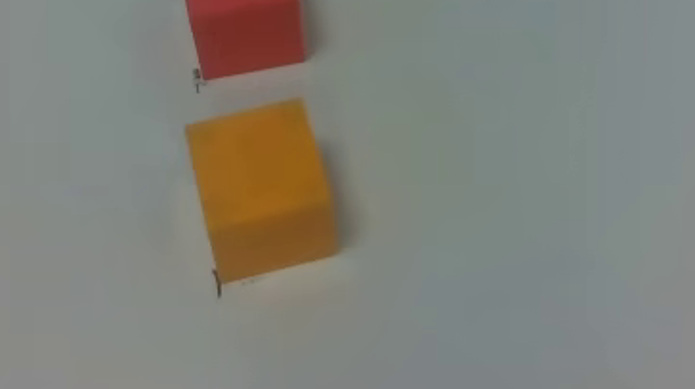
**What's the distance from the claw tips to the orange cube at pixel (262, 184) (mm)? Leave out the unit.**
254

